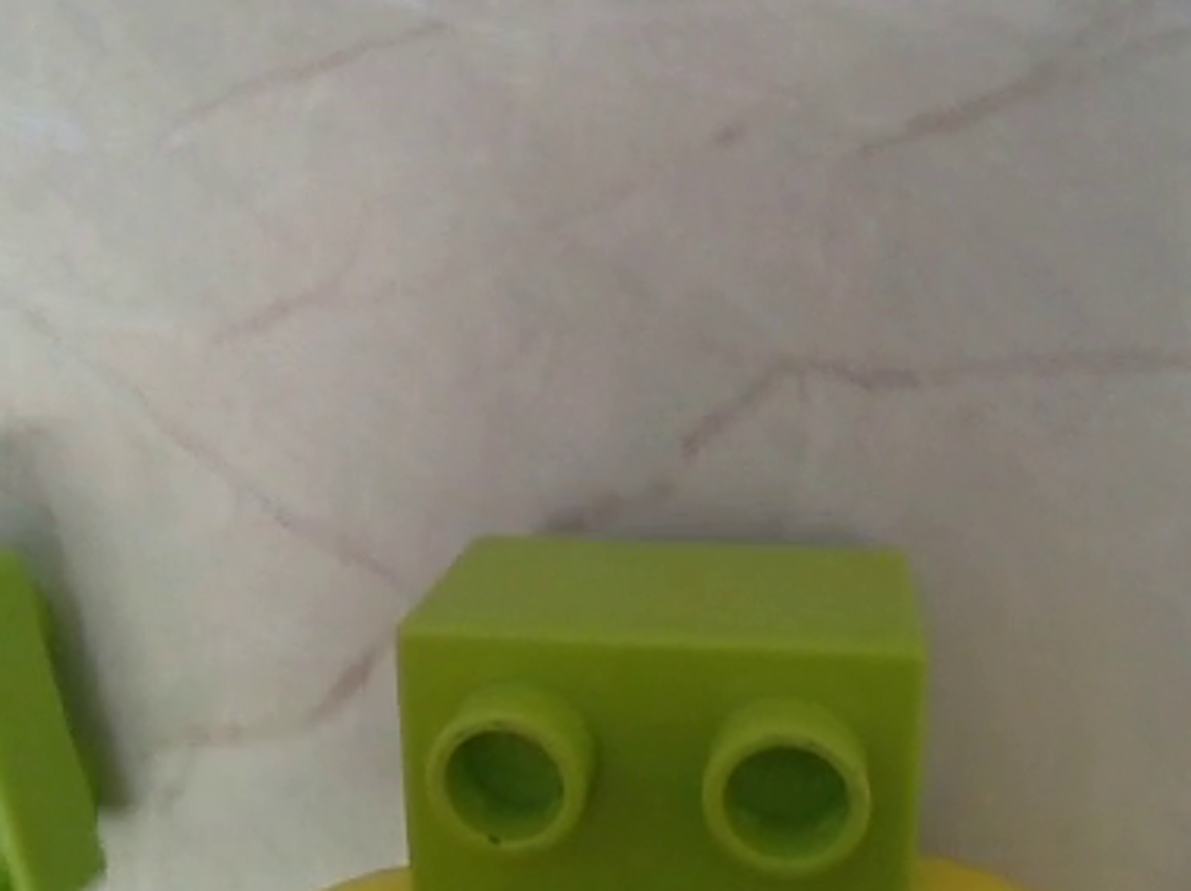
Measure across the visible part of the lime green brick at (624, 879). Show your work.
Real size ≈ 3.0 cm
Opposite edges: (414, 879), (909, 879)
Apparent size = 909 − 414 = 495 px
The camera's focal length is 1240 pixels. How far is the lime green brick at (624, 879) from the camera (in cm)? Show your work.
Distance = focal length × real size ÷ apparent size = 1240 × 3.0 ÷ 495 = 7.5 cm
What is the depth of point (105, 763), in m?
0.114
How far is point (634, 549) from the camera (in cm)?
9.0
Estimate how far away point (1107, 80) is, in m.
0.083
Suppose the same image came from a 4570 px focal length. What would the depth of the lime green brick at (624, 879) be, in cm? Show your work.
Distance = focal length × real size ÷ apparent size = 4570 × 3.0 ÷ 495 = 27.7 cm
